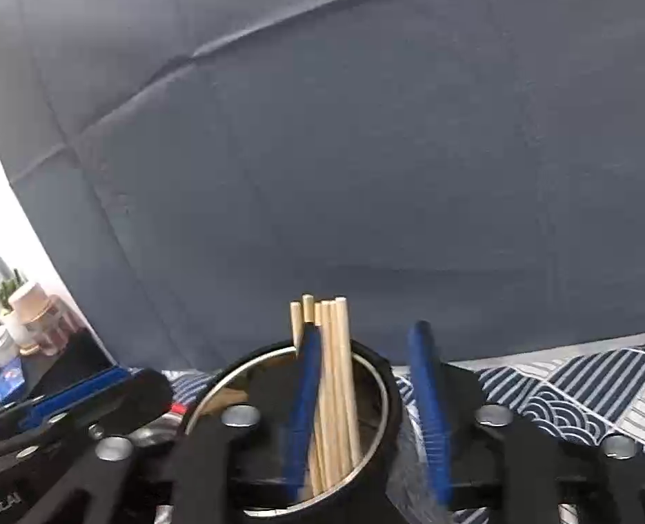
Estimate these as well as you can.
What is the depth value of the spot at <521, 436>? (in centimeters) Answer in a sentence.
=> The distance between the lens and the spot at <521, 436> is 7.1 cm.
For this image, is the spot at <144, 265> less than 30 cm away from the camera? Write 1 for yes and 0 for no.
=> 0
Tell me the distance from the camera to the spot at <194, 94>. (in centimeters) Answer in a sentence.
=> The spot at <194, 94> lies at roughly 29.5 cm from the camera.
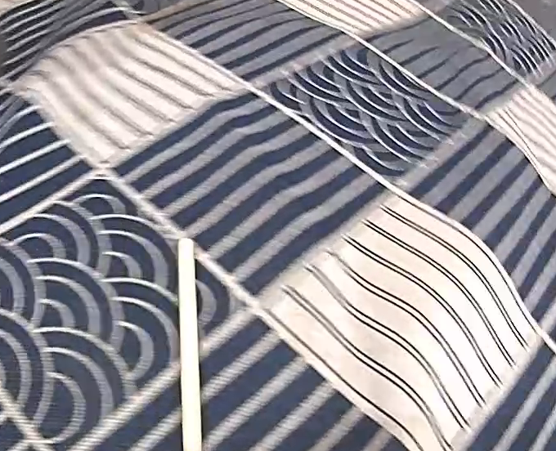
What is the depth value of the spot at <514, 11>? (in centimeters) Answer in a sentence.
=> The distance between the lens and the spot at <514, 11> is 30.6 cm.
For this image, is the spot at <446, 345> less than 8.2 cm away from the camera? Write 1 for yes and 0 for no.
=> 0
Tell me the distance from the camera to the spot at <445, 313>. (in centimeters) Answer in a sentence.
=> The spot at <445, 313> lies at roughly 15.8 cm from the camera.
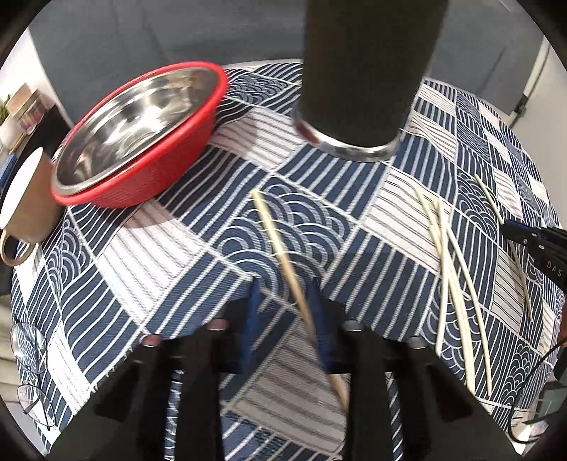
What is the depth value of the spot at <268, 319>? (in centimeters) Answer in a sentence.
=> The distance between the lens and the spot at <268, 319> is 12.1 cm.
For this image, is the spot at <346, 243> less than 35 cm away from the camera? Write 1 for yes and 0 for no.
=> 1
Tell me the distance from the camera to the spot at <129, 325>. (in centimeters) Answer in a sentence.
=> The spot at <129, 325> lies at roughly 11.3 cm from the camera.
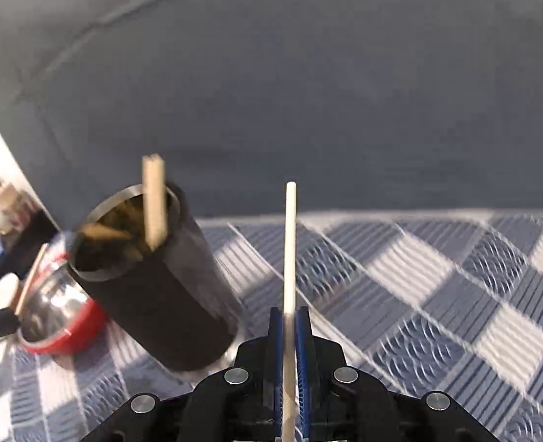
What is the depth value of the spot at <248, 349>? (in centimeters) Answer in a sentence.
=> The distance between the lens and the spot at <248, 349> is 9.1 cm.
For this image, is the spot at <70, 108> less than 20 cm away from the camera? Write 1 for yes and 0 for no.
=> 0
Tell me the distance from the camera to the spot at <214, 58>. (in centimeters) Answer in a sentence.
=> The spot at <214, 58> lies at roughly 27.3 cm from the camera.
